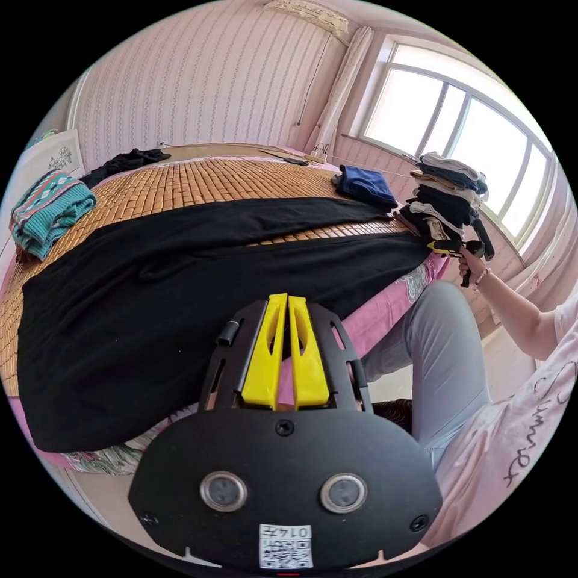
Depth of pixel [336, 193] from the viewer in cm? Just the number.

65.4

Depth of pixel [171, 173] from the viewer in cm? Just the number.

49.1

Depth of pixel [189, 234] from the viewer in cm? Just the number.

23.2

